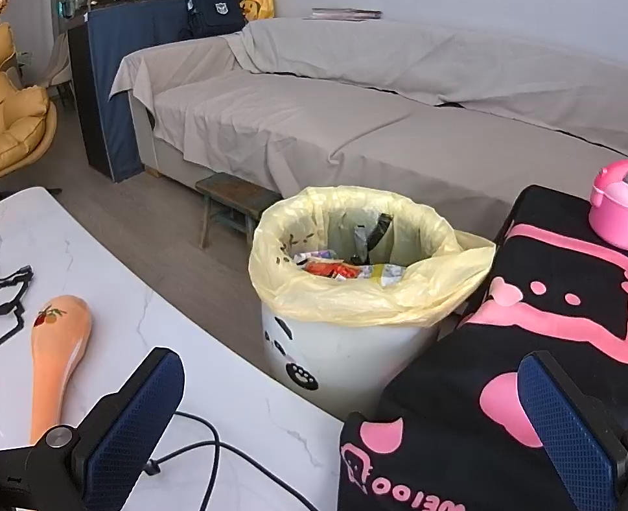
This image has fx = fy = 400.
Does the yellow bag seen at x=431, y=288 or the white marble bench seen at x=102, y=263 sit farther from the camera? Tell me briefly.
Looks like the white marble bench.
What is the depth value of pixel x=504, y=163? Tell me briefly.
It's 87.1 centimetres away.
Say how much deeper pixel x=248, y=23 sits than the trash bin seen at x=348, y=314. Tell me briefly.
By about 144.4 centimetres.
Compute the depth of pixel x=95, y=118 in camera coordinates. Tell me briefly.
Roughly 169.7 centimetres from the viewpoint.
How far from the yellow bag seen at x=431, y=288 is the white marble bench seen at x=102, y=263? Tell me briefly.
About 54.8 centimetres, straight-line.
